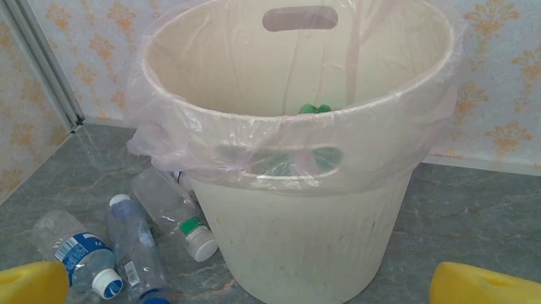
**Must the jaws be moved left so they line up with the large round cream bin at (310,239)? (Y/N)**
N.

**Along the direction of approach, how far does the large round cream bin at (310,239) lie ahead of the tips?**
~17.5cm.

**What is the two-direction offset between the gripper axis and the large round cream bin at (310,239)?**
Right: 5.2cm, then down: 13.8cm.

